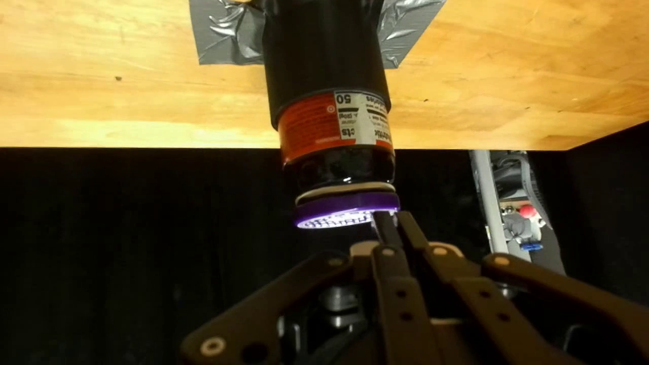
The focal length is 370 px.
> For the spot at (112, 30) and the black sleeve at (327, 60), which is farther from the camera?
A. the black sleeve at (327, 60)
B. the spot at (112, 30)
B.
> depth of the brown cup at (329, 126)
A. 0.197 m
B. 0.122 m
A.
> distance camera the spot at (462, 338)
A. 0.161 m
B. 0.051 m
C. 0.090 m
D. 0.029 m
C.
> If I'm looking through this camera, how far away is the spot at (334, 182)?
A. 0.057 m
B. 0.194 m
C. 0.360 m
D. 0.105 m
B.
